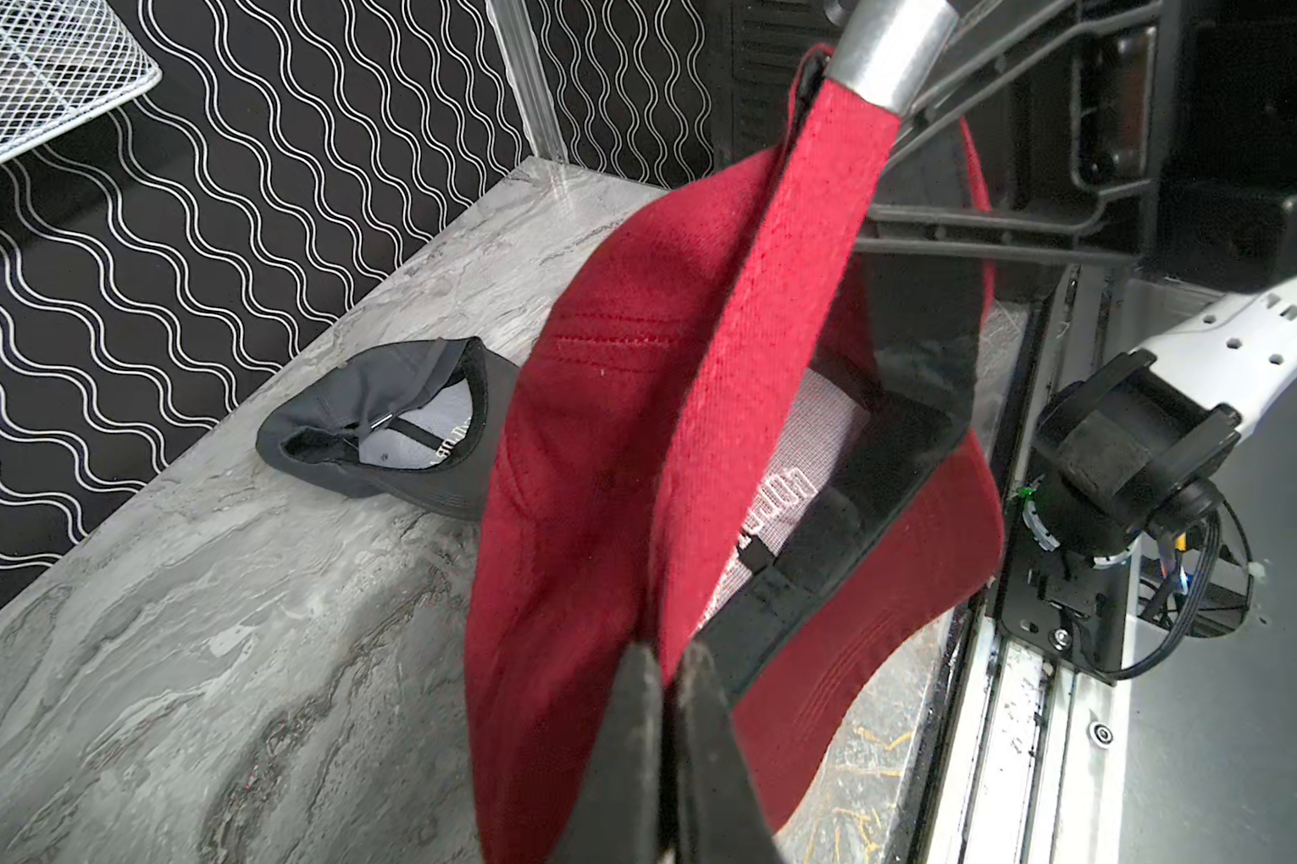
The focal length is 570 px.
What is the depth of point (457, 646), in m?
0.429
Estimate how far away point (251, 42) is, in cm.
56.0
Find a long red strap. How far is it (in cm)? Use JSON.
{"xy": [743, 392], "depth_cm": 9.1}
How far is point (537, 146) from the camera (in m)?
0.916
